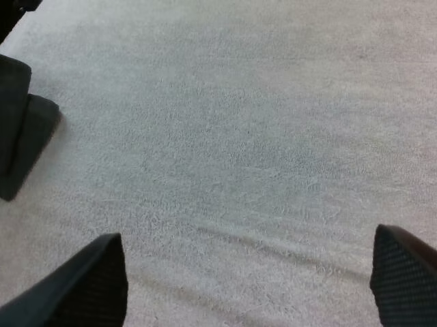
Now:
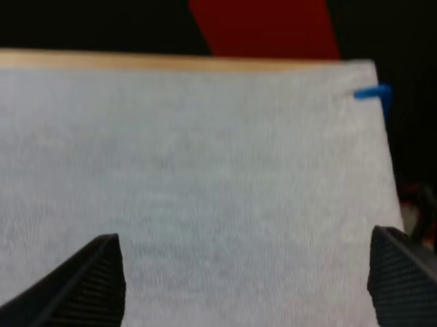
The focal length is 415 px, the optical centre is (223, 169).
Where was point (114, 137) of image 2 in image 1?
[308, 26]
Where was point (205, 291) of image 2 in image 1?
[411, 190]
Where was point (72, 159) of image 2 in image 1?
[265, 50]
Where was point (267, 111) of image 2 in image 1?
out of view
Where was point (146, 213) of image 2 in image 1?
[343, 106]
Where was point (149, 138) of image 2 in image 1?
[346, 26]
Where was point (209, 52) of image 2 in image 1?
out of view
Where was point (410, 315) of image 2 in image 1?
on the gripper
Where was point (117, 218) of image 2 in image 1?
[312, 110]
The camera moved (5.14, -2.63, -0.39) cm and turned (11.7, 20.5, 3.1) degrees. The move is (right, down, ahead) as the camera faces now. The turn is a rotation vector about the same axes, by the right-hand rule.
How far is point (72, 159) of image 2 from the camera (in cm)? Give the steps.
Match in image 1: (265, 50)
Lens distortion: small
Corrected for the turn = (265, 50) rotated by (-11.7, -20.5, -3.1) degrees = (110, 138)
Parallax in x = 110 − 72 = 38 px
Pixels from centre = 110 − 223 = -113 px
Depth = (focal length × move right − pixels from centre × move ahead) / parallax = (415 × 5.14 − (-113) × (-0.39)) / 38 = (2133.1 − 44.07) / 38 = 2089.03 / 38 = 55.0 cm
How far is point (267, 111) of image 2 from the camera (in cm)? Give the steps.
Match in image 1: out of view, so can't triangulate
Estimated depth ≈ 59.7 cm
